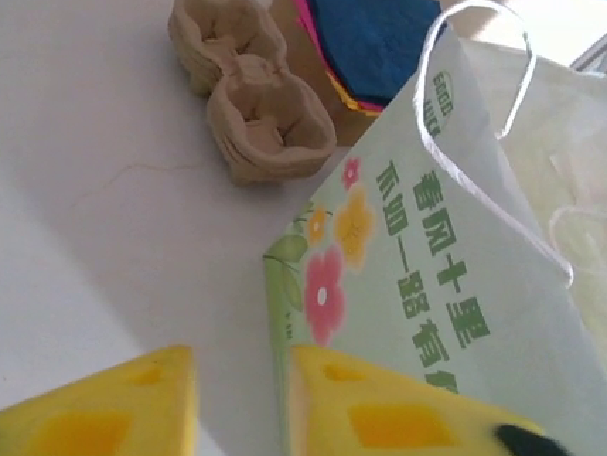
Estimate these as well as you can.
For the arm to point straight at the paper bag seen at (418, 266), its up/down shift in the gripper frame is 9 centimeters down.
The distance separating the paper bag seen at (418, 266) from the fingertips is 20 centimeters.
